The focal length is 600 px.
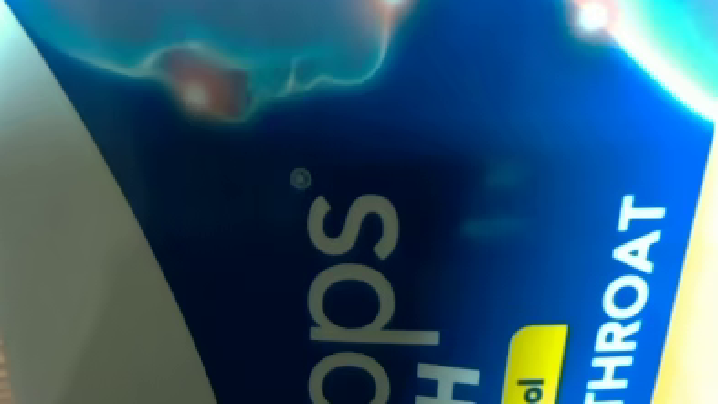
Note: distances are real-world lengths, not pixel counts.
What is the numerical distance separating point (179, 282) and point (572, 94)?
3.8cm

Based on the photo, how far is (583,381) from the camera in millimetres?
56

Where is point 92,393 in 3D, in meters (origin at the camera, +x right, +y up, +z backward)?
(-0.026, -0.019, -0.057)

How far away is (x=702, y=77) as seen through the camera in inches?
1.94

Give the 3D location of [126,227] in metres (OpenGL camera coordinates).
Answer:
(-0.021, -0.002, -0.053)

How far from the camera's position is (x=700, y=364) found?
0.057 m

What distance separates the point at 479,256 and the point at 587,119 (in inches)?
0.57

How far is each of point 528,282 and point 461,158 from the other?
0.043 feet

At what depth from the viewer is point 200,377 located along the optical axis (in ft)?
0.183

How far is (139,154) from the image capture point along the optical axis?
51 millimetres

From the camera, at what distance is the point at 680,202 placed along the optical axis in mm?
52

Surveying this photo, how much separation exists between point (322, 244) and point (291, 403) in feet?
0.054

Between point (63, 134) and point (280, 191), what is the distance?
0.019 meters

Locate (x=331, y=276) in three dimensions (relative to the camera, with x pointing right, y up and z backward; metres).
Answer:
(-0.002, -0.007, -0.053)

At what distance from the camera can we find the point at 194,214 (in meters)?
0.052

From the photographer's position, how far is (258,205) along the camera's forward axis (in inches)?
2.03

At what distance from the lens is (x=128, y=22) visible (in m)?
0.049
